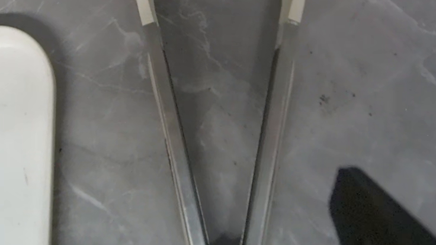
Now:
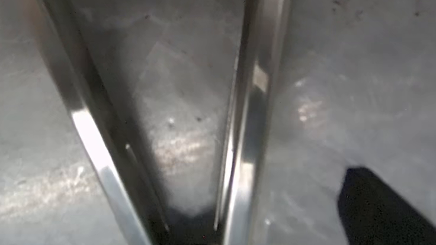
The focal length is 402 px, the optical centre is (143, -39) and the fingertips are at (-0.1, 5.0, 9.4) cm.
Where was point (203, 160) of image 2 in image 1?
[234, 193]
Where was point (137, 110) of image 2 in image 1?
[197, 148]
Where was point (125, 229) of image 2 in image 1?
[185, 219]
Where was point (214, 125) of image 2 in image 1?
[244, 168]
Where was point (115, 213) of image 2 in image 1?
[176, 214]
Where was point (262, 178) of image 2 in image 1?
[274, 215]
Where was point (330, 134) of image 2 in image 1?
[320, 190]
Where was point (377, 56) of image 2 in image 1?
[348, 138]
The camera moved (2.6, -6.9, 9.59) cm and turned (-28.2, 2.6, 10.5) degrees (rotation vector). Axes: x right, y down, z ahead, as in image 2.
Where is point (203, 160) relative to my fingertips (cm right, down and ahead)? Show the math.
Match in image 1: (234, 193)
Lens distortion: small
Corrected for the turn = (234, 193) rotated by (28.2, -2.6, -10.5) degrees = (223, -42)
Disparity in y = -42 − 160 = -202 px
Pixels from centre = -42 − (-39) = -3 px
Depth = (focal length × move down − pixels from centre × move ahead) ÷ disparity = (402 × (-6.9) − (-3) × 9.59) ÷ (-202) = (-2773.8 − (-28.77)) ÷ (-202) = -2745.03 ÷ (-202) = 13.6 cm
Right of the camera ≈ 2.0 cm
Down from the camera ≈ 6.3 cm
Offset = (right, down, depth) − fingertips = (2.0, 6.3, 13.6) − (-0.1, 5.0, 9.4) = (2.1, 1.3, 4.2) cm
Would the fingertips close on that exact spot? no
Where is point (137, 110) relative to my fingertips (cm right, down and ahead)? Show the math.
Match in image 1: (197, 148)
Lens distortion: small
Corrected for the turn = (197, 148) rotated by (28.2, -2.6, -10.5) degrees = (187, -71)
Disparity in y = -71 − 110 = -181 px
Pixels from centre = -71 − (-39) = -32 px
Depth = (focal length × move down − pixels from centre × move ahead) ÷ disparity = (402 × (-6.9) − (-32) × 9.59) ÷ (-181) = (-2773.8 − (-306.88)) ÷ (-181) = -2466.92 ÷ (-181) = 13.6 cm
Right of the camera ≈ -0.2 cm
Down from the camera ≈ 4.7 cm
Offset = (right, down, depth) − fingertips = (-0.2, 4.7, 13.6) − (-0.1, 5.0, 9.4) = (-0.1, -0.3, 4.2) cm
Would the fingertips close on that exact spot? no
